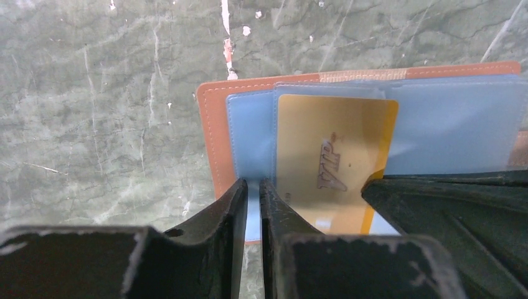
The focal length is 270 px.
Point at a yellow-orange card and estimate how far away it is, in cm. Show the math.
Pixel: (334, 130)
Endpoints: (277, 162), (384, 167)
Size in pixels = √((384 - 277)² + (167 - 162)²) = 107 px
Real size ≈ 5.5 cm
Distance from the camera = focal length · real size / size in pixels = 270 · 5.5 / 107 = 13.9 cm
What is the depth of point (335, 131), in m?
0.133
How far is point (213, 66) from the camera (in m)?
0.129
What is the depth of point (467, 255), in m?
0.108
